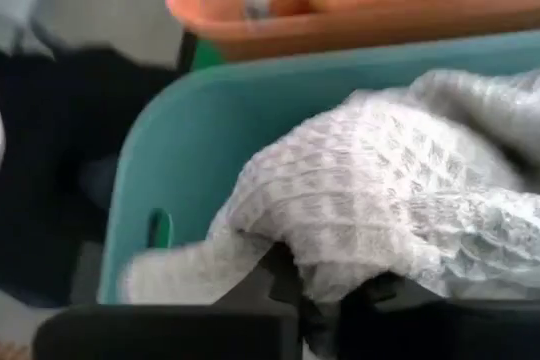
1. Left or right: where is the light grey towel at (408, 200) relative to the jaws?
right
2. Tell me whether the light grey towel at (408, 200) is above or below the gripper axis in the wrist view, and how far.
20 mm up
